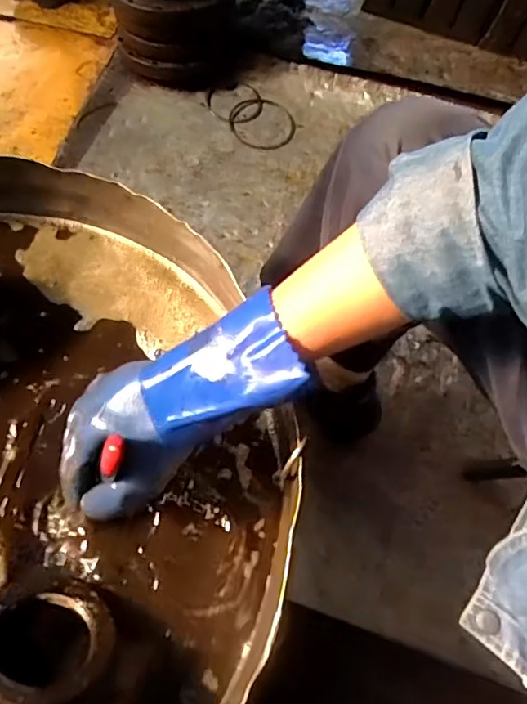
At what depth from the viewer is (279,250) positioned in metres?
0.647

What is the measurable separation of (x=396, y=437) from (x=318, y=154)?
0.562 metres

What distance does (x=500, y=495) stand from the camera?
0.870m

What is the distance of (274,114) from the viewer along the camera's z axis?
1.114 meters

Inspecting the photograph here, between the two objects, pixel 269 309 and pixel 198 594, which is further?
pixel 198 594

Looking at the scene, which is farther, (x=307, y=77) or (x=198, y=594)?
(x=307, y=77)

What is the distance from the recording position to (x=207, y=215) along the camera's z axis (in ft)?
3.275

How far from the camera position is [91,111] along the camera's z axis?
105.9 centimetres

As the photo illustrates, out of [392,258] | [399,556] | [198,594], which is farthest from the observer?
[399,556]

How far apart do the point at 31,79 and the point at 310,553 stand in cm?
105.7

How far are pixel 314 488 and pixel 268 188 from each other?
1.771 feet

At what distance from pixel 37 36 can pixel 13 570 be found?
117.7 centimetres

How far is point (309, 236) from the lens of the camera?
62.9cm

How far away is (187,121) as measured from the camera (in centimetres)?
107.4

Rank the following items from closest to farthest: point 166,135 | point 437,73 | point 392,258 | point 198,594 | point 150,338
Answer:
point 392,258 → point 198,594 → point 150,338 → point 166,135 → point 437,73

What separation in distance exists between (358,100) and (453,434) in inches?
26.60

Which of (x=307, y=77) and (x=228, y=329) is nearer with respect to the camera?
(x=228, y=329)

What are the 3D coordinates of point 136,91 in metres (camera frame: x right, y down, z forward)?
(-0.258, -0.527, 1.073)

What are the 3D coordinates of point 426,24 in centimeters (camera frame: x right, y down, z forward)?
(37.9, -75.7, 125.7)

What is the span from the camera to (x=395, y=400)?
902 mm

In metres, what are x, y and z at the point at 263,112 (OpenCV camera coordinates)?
(0.000, -0.490, 1.110)

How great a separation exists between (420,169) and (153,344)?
0.333 meters

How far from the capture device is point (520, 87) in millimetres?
1280
